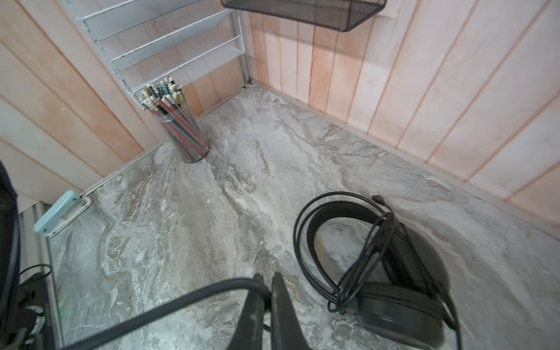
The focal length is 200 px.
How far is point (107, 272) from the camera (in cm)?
39.6
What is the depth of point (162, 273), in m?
0.380
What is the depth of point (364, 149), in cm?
48.0
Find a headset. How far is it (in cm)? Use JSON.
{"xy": [399, 309], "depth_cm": 22.4}
